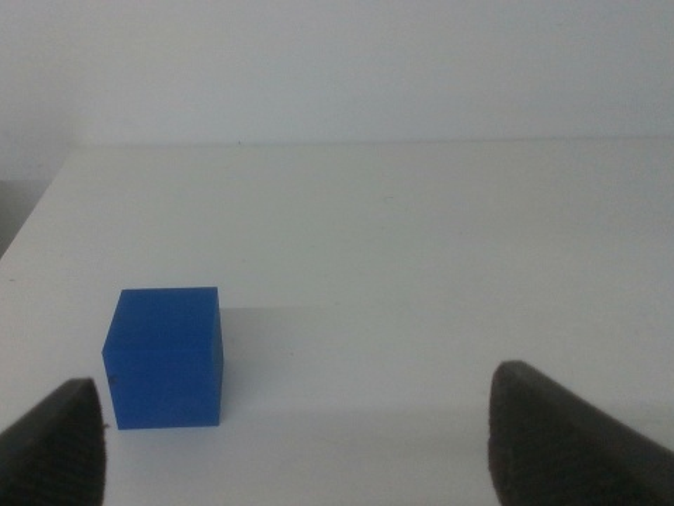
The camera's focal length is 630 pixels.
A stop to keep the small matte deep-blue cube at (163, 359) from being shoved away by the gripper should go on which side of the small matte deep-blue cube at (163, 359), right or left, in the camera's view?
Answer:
left
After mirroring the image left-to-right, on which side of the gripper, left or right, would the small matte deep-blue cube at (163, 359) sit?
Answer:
right
